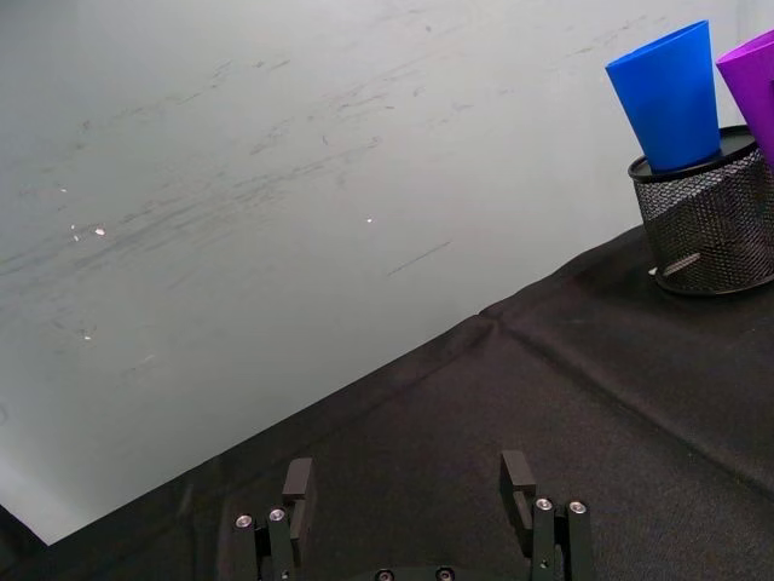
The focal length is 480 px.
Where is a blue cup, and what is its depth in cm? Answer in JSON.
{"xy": [662, 81], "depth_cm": 29.7}
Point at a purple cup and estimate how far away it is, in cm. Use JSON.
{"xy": [745, 67], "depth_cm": 26.9}
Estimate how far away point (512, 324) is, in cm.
40.6
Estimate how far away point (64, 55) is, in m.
0.51
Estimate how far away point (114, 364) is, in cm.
60.9
